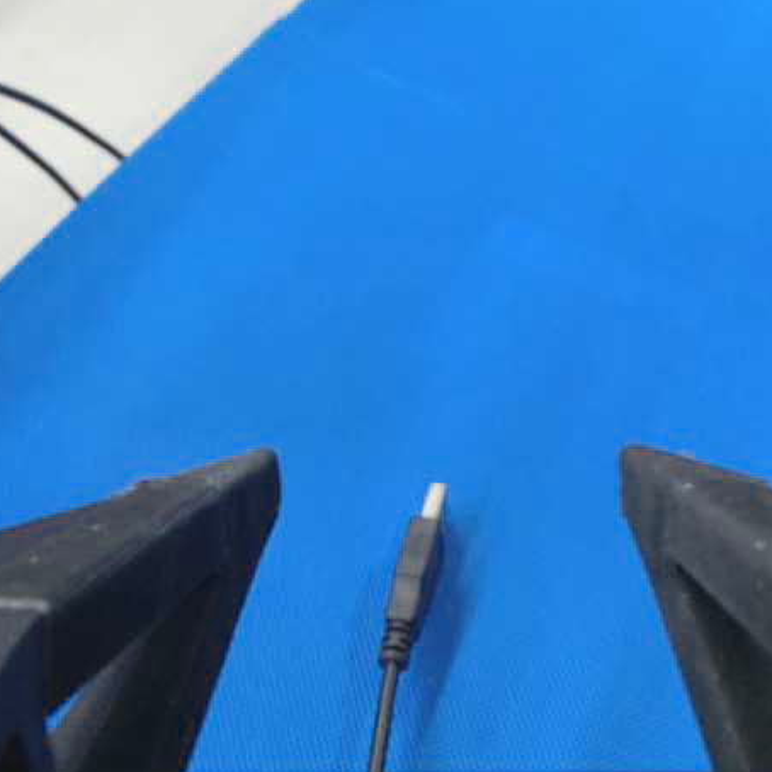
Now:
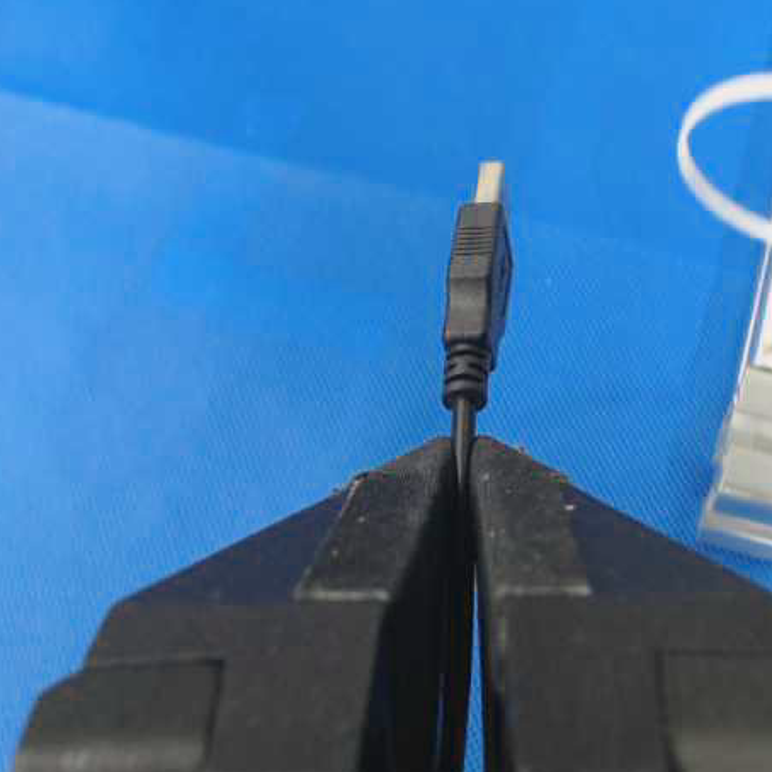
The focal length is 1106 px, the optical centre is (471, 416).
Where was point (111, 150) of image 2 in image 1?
out of view
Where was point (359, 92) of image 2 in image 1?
out of view
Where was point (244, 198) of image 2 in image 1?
out of view
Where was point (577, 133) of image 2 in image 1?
out of view
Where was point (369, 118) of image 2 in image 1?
out of view
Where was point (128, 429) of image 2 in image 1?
out of view
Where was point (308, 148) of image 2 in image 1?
out of view
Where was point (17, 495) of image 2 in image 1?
out of view
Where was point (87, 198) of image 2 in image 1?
out of view
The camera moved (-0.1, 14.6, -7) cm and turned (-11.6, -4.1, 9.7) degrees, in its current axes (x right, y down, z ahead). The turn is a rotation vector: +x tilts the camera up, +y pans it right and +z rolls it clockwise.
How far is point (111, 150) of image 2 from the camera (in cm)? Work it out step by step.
In image 1: out of view, so can't triangulate
Depth by eye ~ 29.4 cm
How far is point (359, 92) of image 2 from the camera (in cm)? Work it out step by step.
In image 1: out of view, so can't triangulate
Depth by eye ~ 30.3 cm
